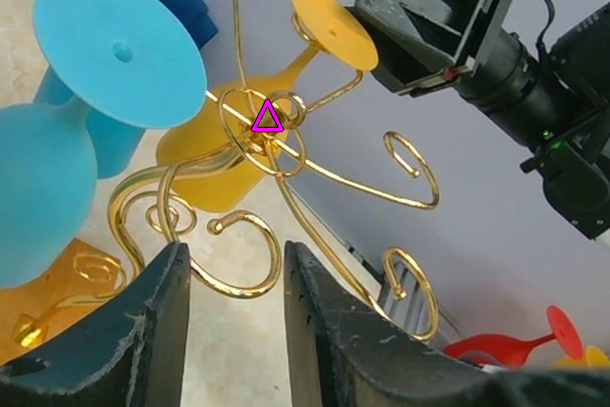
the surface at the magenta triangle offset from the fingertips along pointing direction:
5.2 inches.
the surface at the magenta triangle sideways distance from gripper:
Right by 0.6 inches.
